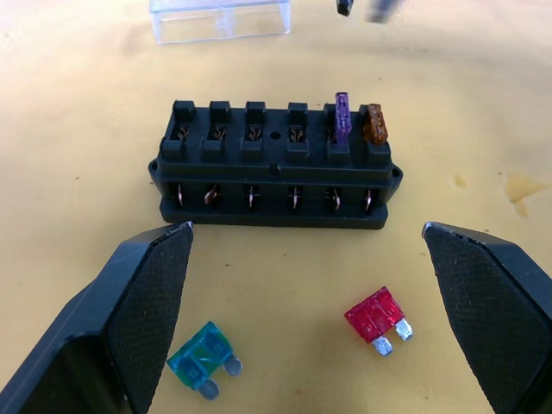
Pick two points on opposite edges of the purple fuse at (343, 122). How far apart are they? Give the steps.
Actual size ~ 2.2 cm
Opposite edges: (343, 92), (343, 144)
Apparent size = 144 - 92 = 52 px
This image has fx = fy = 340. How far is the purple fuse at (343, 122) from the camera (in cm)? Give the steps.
Depth = focal length * actual size / apparent size = 340 * 2.2 / 52 = 14.4 cm
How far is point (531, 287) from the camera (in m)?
0.06
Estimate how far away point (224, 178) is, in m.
0.14
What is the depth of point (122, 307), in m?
0.06
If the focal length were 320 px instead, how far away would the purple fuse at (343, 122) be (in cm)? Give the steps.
Depth = focal length * actual size / apparent size = 320 * 2.2 / 52 = 13.5 cm
